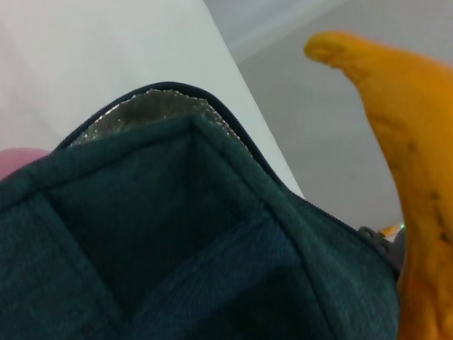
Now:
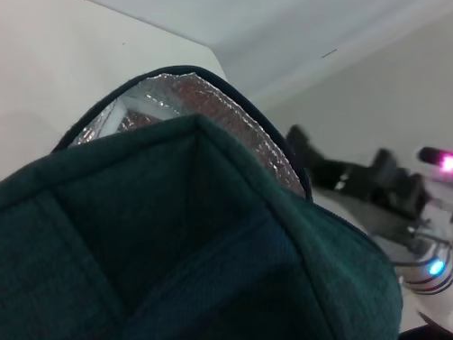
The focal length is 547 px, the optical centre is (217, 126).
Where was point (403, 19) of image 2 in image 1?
out of view
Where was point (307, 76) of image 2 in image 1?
[302, 12]
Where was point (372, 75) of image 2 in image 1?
[370, 9]
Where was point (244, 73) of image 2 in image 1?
[235, 14]
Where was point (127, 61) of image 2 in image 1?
[101, 14]
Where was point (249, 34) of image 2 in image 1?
out of view
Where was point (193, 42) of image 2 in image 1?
out of view
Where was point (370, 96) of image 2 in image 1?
[368, 32]
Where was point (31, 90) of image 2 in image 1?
out of view
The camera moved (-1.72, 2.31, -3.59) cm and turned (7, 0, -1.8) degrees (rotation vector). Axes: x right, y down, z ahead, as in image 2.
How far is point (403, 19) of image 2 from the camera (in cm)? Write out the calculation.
Same point in image 1: out of view, so can't triangulate
Depth by eye ≈ 125.8 cm
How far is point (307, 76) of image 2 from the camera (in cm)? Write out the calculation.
Same point in image 1: (302, 12)
Lens distortion: small
Without the rotation = (302, 12) rotated by (-7, 0, 1.8) degrees = (303, 83)
Disparity in y = 83 - 76 = 7 px, too small to triangulate
Depth by eye ≈ 139.4 cm
